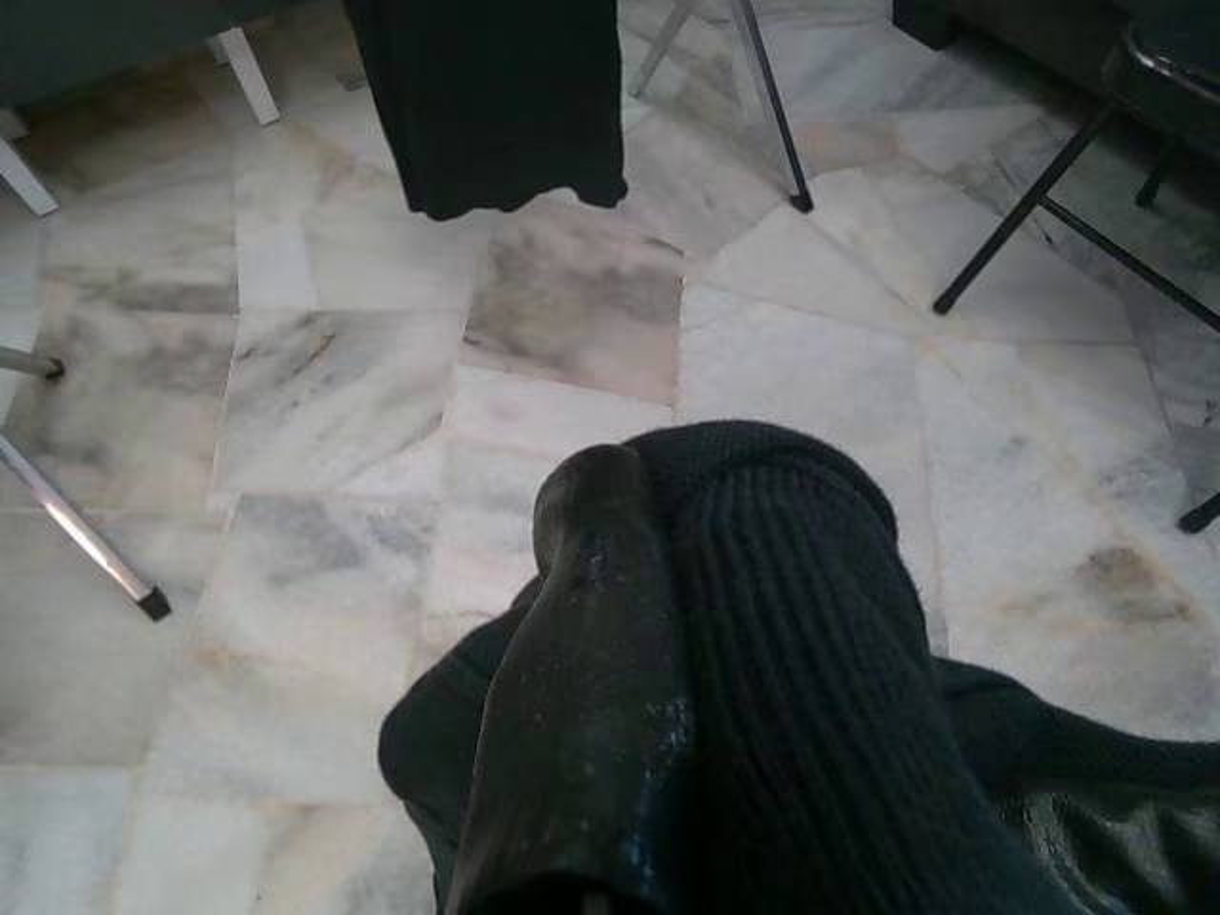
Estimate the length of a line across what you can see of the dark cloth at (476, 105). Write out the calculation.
True size ≈ 27.5 cm
Endpoints: (379, 110), (621, 99)
Apparent size = √((621 − 379)² + (110 − 99)²) = 242 px
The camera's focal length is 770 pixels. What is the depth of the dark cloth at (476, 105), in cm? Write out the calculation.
Distance = focal length × true size / apparent size = 770 × 27.5 / 242 = 87.5 cm
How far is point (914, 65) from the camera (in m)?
1.270
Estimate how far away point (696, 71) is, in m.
1.278
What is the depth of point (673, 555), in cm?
7.4
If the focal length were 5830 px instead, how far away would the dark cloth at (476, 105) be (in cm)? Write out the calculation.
Distance = focal length × true size / apparent size = 5830 × 27.5 / 242 = 662.5 cm
